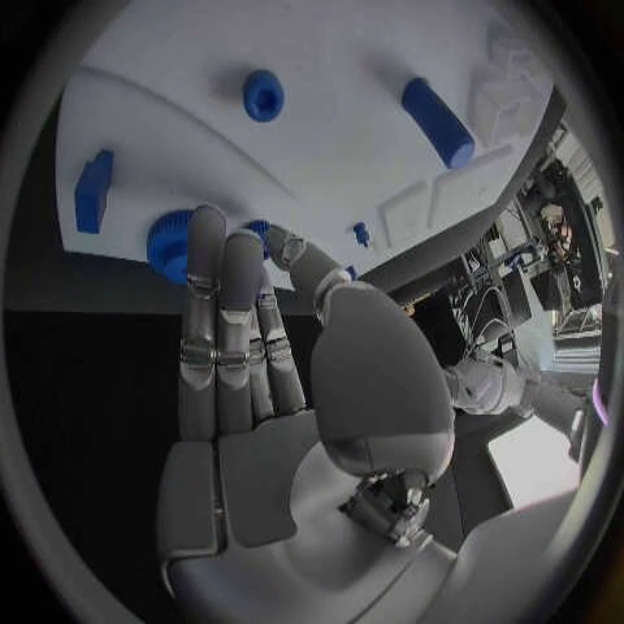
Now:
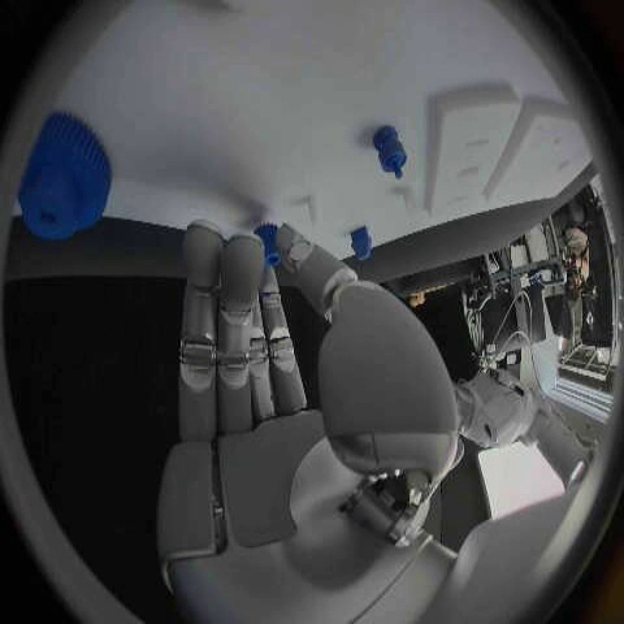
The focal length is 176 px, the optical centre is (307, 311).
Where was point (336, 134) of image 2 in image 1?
[338, 229]
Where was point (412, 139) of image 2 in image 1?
[376, 221]
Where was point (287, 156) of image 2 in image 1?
[314, 241]
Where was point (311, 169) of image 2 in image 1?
[324, 244]
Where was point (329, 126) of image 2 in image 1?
[335, 227]
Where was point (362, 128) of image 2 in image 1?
[350, 224]
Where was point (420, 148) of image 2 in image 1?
[381, 222]
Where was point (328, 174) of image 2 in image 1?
[333, 245]
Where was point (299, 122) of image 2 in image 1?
[322, 228]
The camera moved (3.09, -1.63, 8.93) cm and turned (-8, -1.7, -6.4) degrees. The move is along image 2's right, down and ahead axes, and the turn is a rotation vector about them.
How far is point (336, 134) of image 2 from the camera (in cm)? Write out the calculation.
Same point in image 1: (338, 229)
Lens distortion: too large to triangulate
Estimated depth ≈ 6.9 cm
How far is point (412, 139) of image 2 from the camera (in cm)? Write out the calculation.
Same point in image 1: (376, 221)
Lens distortion: too large to triangulate
Estimated depth ≈ 6.9 cm
